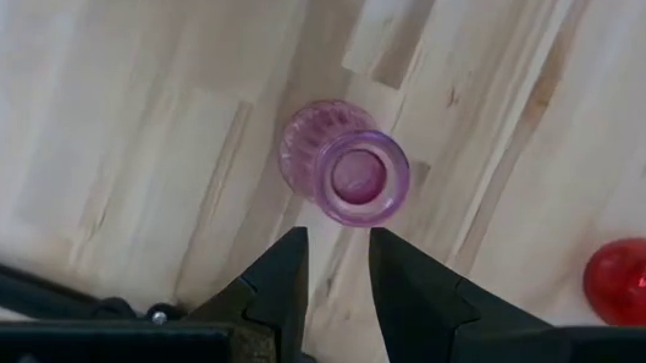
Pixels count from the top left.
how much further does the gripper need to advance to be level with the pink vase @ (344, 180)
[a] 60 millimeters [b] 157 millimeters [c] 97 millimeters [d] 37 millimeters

[d]

